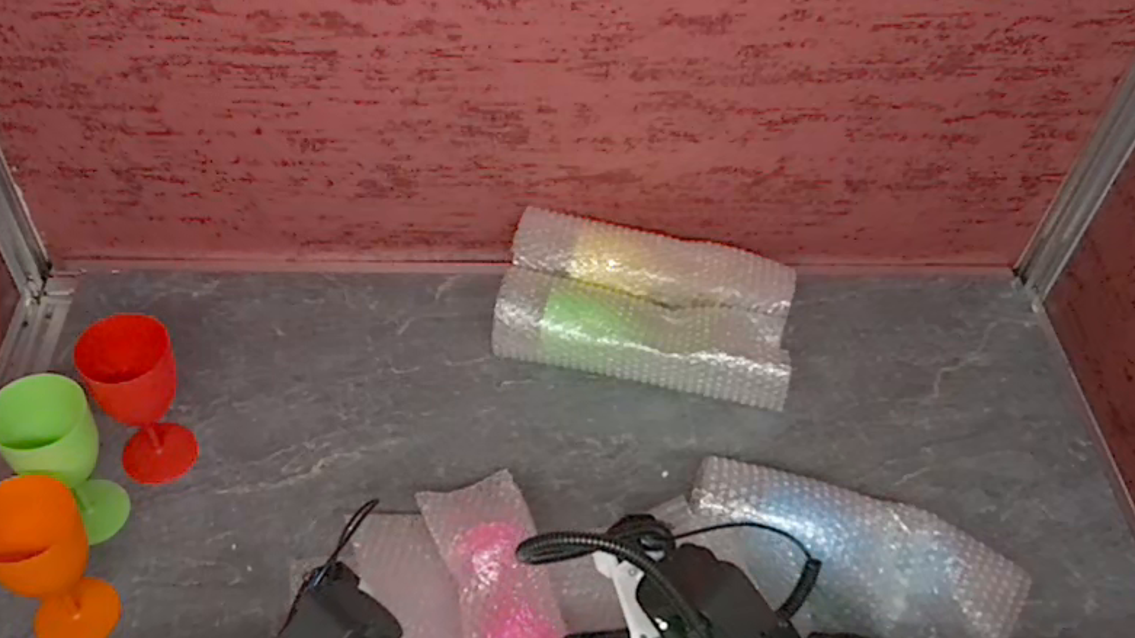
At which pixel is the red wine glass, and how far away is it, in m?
(128, 368), 0.920 m
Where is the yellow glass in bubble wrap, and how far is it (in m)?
(666, 269), 1.127 m
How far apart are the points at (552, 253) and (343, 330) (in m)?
0.250
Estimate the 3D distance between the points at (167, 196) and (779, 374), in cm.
69.7
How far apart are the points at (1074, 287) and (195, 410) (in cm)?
99.7
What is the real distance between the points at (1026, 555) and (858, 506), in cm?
20.5
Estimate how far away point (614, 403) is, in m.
1.113
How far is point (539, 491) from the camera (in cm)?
104.3
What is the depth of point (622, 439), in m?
1.087
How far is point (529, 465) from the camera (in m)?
1.064
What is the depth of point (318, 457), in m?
1.072
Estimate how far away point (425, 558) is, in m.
0.954
